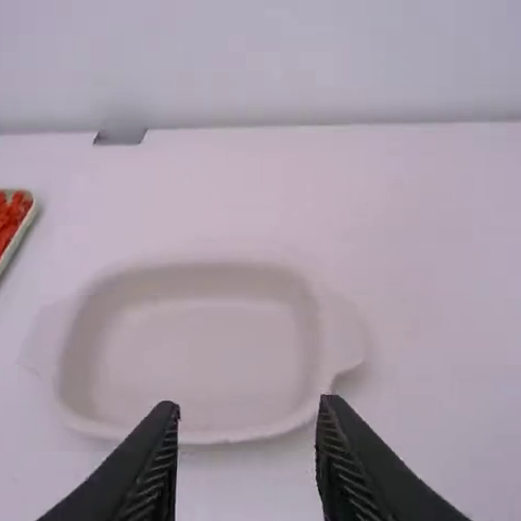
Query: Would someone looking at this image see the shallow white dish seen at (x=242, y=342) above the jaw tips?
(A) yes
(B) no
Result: A
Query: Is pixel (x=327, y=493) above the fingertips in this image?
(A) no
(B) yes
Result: A
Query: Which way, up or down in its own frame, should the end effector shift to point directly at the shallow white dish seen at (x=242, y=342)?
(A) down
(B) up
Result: A
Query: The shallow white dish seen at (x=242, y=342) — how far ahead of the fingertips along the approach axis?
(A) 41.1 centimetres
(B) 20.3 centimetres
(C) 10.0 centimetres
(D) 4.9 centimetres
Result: B
